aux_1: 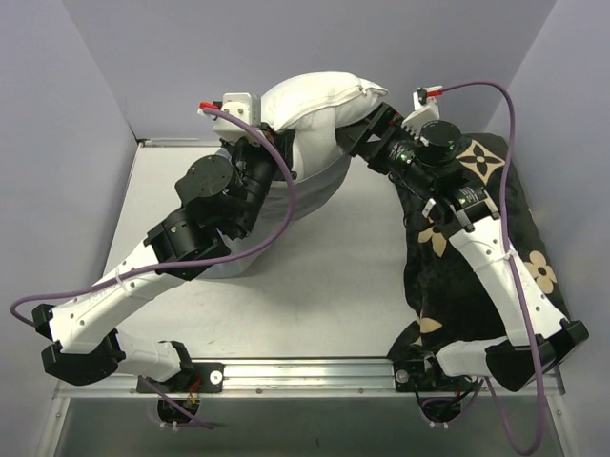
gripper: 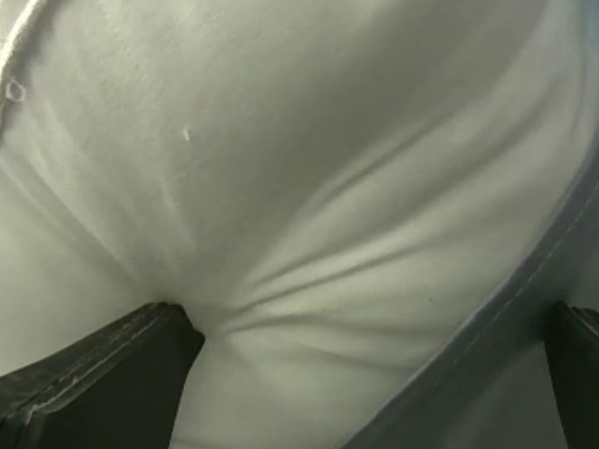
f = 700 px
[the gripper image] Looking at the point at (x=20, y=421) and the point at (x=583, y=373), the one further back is the point at (x=583, y=373).
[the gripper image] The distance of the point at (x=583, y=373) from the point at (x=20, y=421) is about 9.2 cm.
